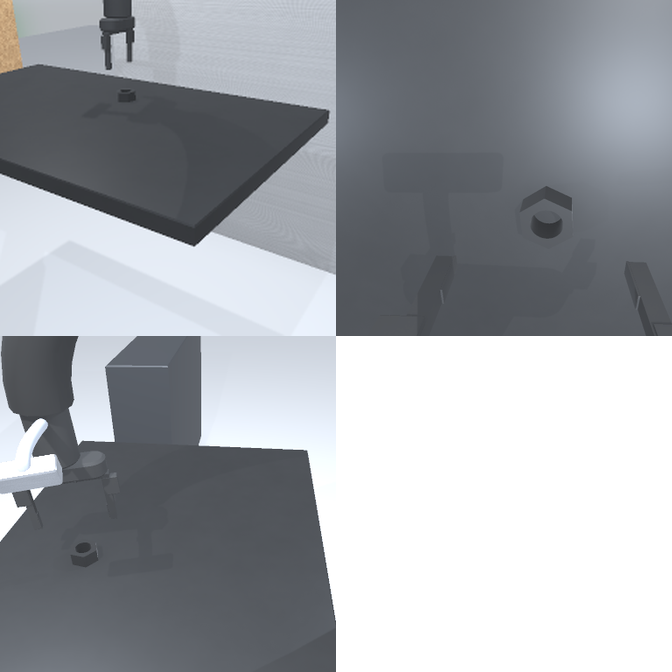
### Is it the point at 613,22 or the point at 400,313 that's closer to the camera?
point at 613,22

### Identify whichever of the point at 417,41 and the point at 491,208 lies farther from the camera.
point at 491,208

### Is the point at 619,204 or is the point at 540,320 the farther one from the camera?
point at 540,320

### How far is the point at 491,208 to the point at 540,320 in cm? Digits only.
12.9

